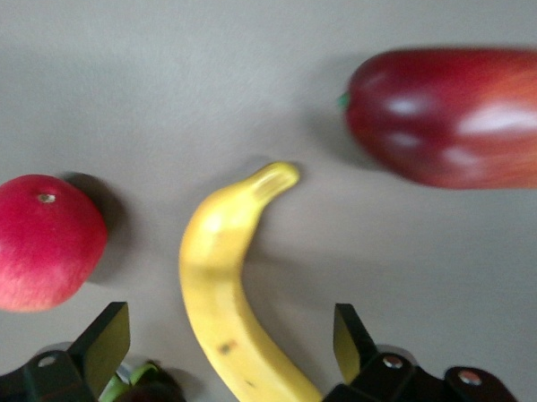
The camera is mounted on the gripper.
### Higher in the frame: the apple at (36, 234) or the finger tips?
the apple at (36, 234)

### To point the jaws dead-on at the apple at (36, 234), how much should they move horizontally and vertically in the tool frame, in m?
0.10 metres left and 0.04 metres up

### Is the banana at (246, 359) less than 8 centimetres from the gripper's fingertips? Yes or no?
yes

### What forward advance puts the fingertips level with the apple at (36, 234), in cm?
2 centimetres

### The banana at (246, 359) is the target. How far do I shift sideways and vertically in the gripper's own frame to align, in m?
0.01 metres right and 0.04 metres down

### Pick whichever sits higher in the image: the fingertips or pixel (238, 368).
the fingertips

